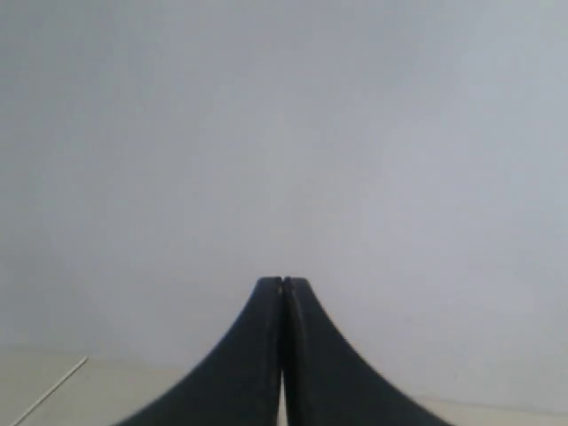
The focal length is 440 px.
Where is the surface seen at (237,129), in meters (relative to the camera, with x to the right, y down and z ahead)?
(-0.064, -0.092, 0.625)

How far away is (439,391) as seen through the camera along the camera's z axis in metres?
0.691

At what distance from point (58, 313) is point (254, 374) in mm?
765

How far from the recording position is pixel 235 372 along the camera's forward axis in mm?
72

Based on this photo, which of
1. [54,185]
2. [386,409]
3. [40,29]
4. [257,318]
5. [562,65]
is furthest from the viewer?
[54,185]

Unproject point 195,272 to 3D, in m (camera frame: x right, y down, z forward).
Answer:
(-0.136, 0.125, 0.687)

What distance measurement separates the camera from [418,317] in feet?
2.207

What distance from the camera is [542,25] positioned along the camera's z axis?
555 millimetres

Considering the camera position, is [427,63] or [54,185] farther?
[54,185]

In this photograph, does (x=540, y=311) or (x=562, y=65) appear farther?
(x=540, y=311)

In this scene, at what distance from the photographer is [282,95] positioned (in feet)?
1.992

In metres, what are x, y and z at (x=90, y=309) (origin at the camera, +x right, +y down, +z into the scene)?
(-0.311, 0.189, 0.717)

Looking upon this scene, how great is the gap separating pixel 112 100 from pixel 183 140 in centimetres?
11.4

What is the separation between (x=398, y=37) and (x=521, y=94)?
6.96 inches

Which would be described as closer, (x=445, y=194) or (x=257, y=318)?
(x=257, y=318)

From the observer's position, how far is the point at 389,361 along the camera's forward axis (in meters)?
0.691

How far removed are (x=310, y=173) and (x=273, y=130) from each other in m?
0.082

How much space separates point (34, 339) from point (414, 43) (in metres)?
0.751

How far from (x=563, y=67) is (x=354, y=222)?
1.098 feet

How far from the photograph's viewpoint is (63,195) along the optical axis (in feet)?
2.215

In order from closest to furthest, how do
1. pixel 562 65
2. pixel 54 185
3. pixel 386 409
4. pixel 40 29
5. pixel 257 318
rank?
1. pixel 386 409
2. pixel 257 318
3. pixel 562 65
4. pixel 40 29
5. pixel 54 185

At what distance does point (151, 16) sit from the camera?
0.599 meters

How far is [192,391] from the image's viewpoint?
6.6 centimetres
